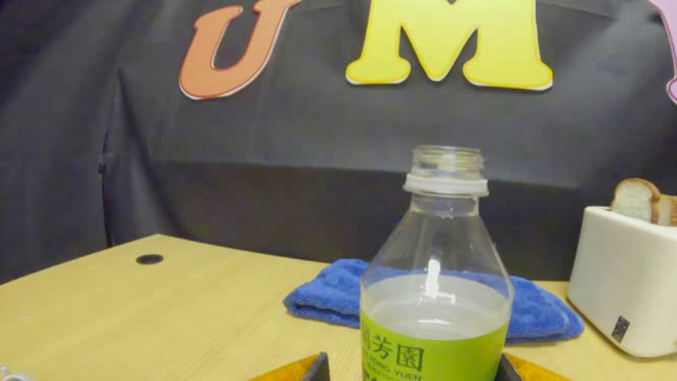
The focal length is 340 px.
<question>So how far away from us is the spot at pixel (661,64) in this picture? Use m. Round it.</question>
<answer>0.32 m</answer>
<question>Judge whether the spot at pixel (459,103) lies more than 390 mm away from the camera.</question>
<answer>yep</answer>
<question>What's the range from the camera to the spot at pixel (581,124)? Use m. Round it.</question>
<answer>0.40 m</answer>
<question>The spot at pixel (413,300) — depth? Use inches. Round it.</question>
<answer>4 in</answer>
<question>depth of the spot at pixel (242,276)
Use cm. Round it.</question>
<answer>50 cm</answer>
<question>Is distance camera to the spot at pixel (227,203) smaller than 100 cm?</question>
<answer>yep</answer>
